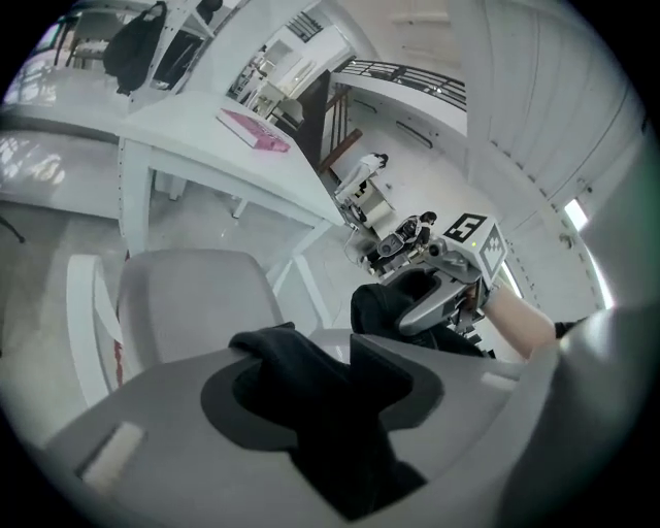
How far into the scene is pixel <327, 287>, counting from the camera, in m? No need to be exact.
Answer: 1.71 metres
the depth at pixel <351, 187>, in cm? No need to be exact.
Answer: 295 centimetres
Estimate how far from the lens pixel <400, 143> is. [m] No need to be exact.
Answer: 3.22 metres
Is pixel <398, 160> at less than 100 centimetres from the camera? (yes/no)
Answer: No
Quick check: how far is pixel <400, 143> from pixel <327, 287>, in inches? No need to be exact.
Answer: 162 inches
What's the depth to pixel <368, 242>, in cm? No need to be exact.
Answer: 299 centimetres
